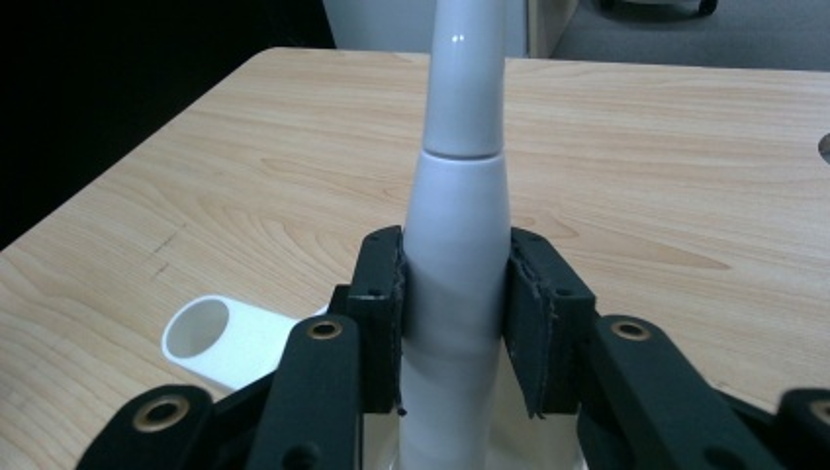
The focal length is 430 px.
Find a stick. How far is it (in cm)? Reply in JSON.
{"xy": [461, 235], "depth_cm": 8.6}
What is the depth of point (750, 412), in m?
0.06
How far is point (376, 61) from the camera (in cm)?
42.7
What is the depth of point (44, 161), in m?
0.94
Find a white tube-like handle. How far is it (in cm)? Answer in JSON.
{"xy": [224, 339], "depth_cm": 11.7}
